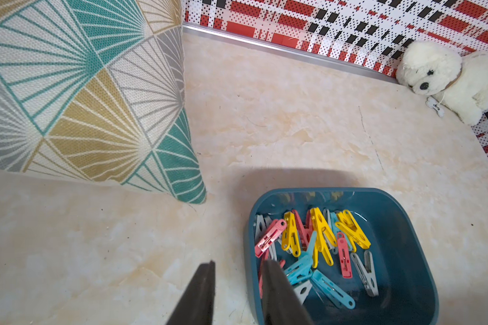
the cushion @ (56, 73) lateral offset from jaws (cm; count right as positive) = -14.2
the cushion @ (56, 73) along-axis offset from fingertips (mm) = 117
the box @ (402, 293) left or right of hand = right
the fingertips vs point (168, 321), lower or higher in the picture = higher
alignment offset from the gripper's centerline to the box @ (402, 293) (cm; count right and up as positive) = [23.5, -22.6]
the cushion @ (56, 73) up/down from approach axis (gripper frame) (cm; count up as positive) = 5.9
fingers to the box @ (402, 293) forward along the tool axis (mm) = 129
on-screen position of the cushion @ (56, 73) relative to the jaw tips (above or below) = above
